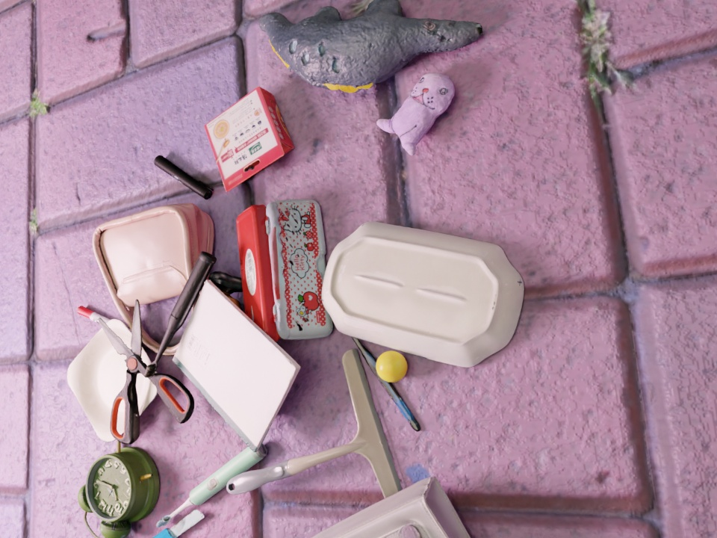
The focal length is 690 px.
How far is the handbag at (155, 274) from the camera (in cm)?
108.9
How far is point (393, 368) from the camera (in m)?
0.861
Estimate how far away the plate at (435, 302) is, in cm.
87.4
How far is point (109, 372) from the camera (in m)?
1.111
